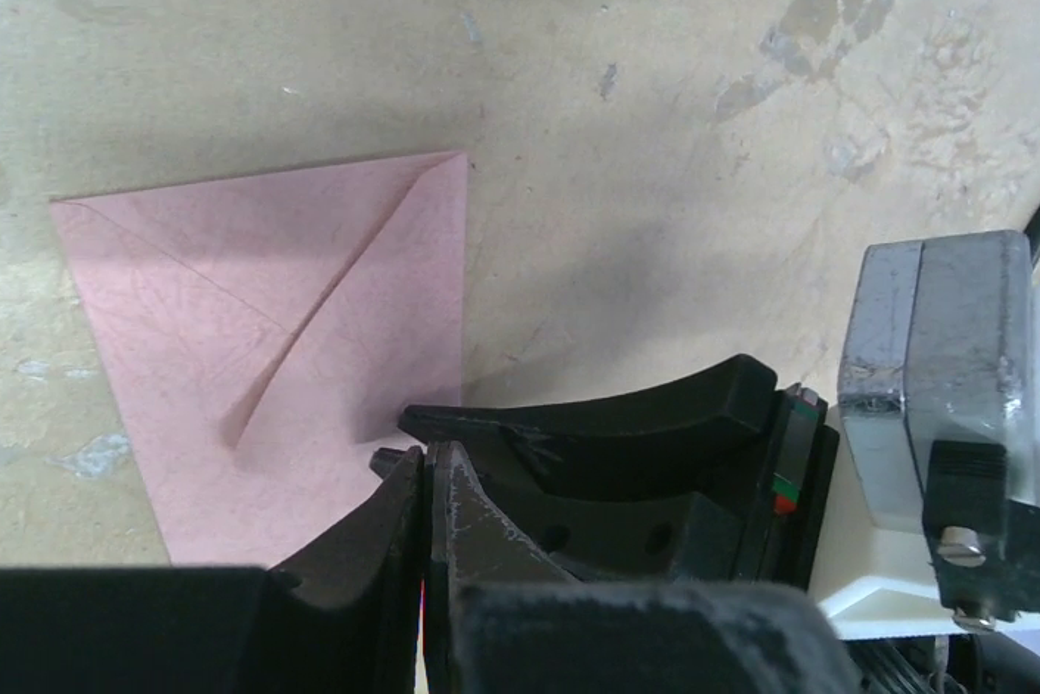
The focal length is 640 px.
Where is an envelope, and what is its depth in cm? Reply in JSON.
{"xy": [267, 282], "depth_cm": 18.2}
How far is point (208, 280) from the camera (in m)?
0.174
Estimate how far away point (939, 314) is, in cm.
9.9
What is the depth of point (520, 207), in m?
0.212
